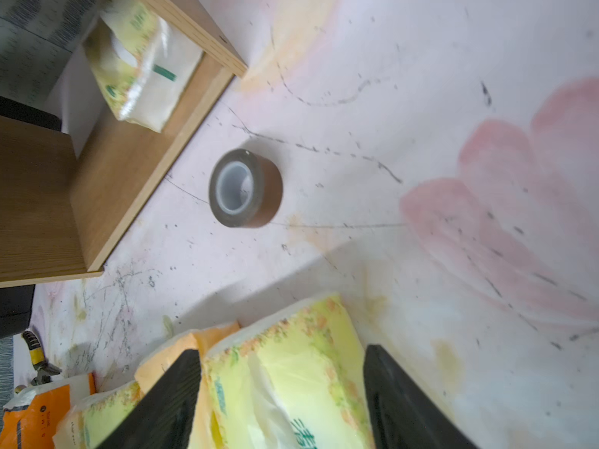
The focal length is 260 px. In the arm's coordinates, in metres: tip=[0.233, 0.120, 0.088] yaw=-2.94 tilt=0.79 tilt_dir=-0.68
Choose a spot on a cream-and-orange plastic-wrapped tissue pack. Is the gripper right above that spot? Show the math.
Cream-and-orange plastic-wrapped tissue pack: pixel (282, 373)
Going straight down, the gripper lands at: (326, 331)
Offset right in the image ≈ -0.023 m
Offset up in the image ≈ -0.023 m
Image right, in the arm's axes = (cos(yaw), sin(yaw)) = (cos(-2.94), sin(-2.94)) = (-0.980, -0.200)
Image up, in the arm's axes = (-sin(yaw), cos(yaw)) = (0.200, -0.980)
Move = offset right × image right + offset up × image up = -0.023 × (-0.980, -0.200) + (-0.023) × (0.200, -0.980) = (0.018, 0.027) m
Goal = tip + move = (0.233, 0.120) + (0.018, 0.027) = (0.251, 0.147) m
Distance to move = √(0.018² + 0.027²) = 0.032 m
Lined up (within 0.02 m)? 0.032 ≥ 0.02, so no
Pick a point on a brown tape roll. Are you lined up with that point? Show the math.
Brown tape roll: pixel (246, 184)
Going straight down, the gripper lands at: (326, 331)
Offset right in the image ≈ -0.070 m
Offset up in the image ≈ 0.083 m
Image right, in the arm's axes = (cos(yaw), sin(yaw)) = (cos(-2.94), sin(-2.94)) = (-0.980, -0.200)
Image up, in the arm's axes = (-sin(yaw), cos(yaw)) = (0.200, -0.980)
Move = offset right × image right + offset up × image up = -0.070 × (-0.980, -0.200) + 0.083 × (0.200, -0.980) = (0.085, -0.067) m
Goal = tip + move = (0.233, 0.120) + (0.085, -0.067) = (0.318, 0.053) m
Distance to move = √(0.085² + (-0.067)²) = 0.108 m
Lined up (within 0.02 m)? 0.108 ≥ 0.02, so no
